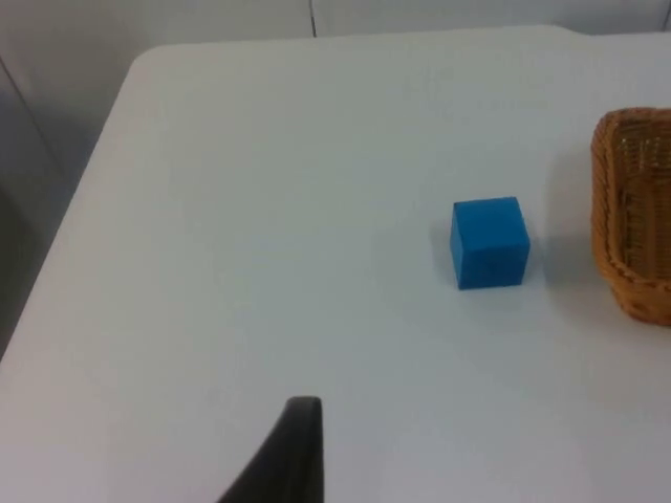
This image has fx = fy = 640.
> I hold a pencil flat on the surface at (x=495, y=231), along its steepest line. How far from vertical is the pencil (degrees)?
89°
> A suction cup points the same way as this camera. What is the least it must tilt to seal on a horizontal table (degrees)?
41°
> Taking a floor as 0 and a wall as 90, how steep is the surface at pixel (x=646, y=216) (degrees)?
1°
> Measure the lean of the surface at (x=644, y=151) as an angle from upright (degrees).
20°
